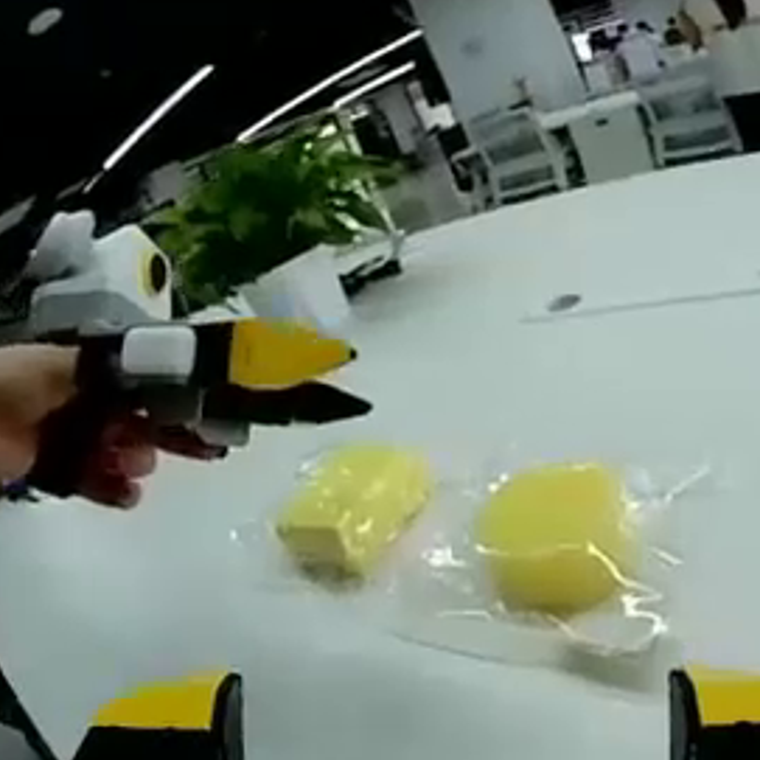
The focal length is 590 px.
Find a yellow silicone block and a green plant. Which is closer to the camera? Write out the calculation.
Yellow silicone block: at (553, 534), depth ~ 26.7 cm
Green plant: at (279, 197), depth ~ 77.6 cm
Depths: 26.7 < 77.6
Closer: yellow silicone block
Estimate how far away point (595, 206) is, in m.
0.936
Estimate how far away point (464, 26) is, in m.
4.679
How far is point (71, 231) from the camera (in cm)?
25.4
